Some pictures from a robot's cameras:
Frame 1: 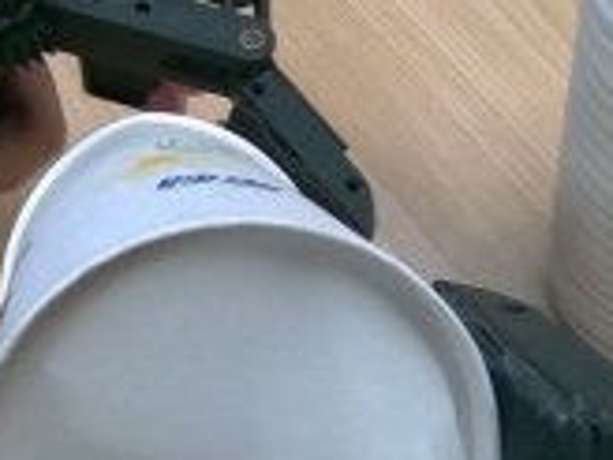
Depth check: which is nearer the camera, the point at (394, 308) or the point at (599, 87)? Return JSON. {"result": "point at (394, 308)"}
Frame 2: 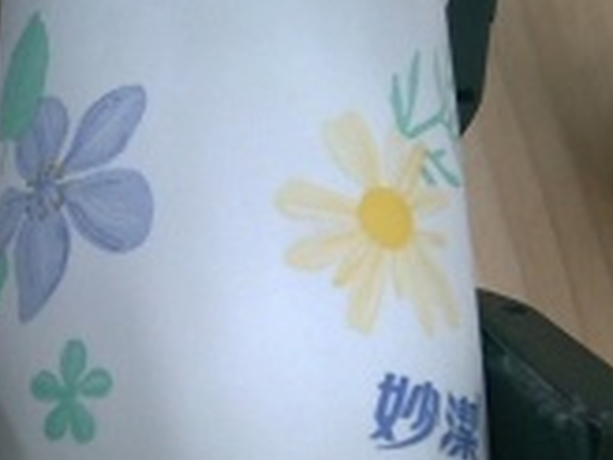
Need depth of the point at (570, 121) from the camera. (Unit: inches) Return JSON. {"result_in": 8.8}
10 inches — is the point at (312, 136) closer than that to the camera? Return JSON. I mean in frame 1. {"result": true}
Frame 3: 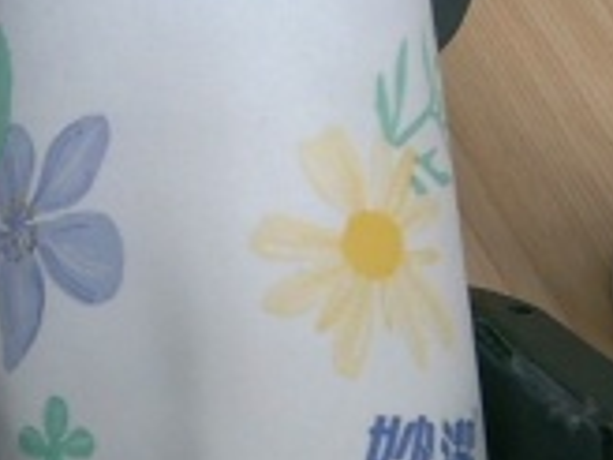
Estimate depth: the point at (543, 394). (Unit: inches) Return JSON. {"result_in": 3.2}
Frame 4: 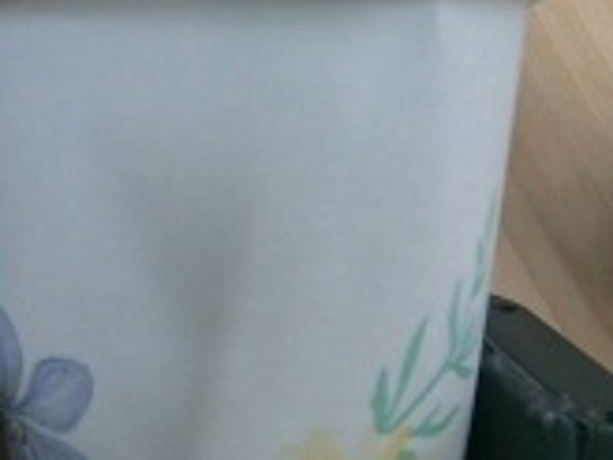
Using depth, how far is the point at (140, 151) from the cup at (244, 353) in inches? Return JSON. {"result_in": 0.7}
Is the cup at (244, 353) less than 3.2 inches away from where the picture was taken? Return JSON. {"result": true}
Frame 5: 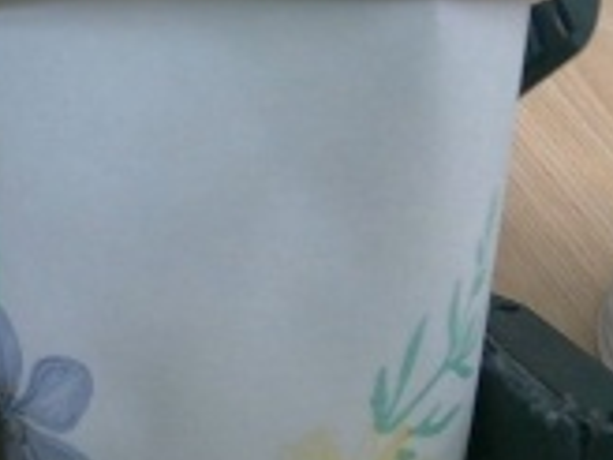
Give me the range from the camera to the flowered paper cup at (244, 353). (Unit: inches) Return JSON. {"result_in": 2.5}
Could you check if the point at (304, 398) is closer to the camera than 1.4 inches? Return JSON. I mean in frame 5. {"result": false}
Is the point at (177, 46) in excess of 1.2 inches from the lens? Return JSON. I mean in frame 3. {"result": true}
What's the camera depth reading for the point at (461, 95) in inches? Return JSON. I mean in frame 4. {"result_in": 2.6}
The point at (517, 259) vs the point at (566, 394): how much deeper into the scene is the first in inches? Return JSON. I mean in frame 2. {"result_in": 5.0}
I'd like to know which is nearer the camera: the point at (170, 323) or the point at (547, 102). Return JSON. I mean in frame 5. {"result": "point at (170, 323)"}
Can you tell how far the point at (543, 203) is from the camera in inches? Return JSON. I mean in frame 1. {"result_in": 10.7}
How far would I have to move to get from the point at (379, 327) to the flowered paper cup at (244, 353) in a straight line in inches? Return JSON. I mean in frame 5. {"result_in": 0.4}
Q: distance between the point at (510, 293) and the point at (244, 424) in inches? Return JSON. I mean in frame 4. {"result_in": 6.6}
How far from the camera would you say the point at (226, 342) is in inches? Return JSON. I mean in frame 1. {"result_in": 2.8}
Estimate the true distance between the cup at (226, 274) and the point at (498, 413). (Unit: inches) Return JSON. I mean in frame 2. {"result_in": 1.4}
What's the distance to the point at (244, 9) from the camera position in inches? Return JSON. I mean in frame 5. {"result_in": 2.3}
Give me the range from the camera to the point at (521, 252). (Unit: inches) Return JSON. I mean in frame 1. {"result_in": 10.2}
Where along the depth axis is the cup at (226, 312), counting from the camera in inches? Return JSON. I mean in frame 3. {"result_in": 2.7}
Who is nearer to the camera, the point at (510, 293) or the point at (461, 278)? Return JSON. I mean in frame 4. {"result": "point at (461, 278)"}
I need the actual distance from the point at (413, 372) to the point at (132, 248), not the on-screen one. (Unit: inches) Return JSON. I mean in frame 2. {"result_in": 1.1}
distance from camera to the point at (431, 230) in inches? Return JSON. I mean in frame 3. {"result_in": 3.2}
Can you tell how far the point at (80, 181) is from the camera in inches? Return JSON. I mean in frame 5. {"result_in": 2.4}
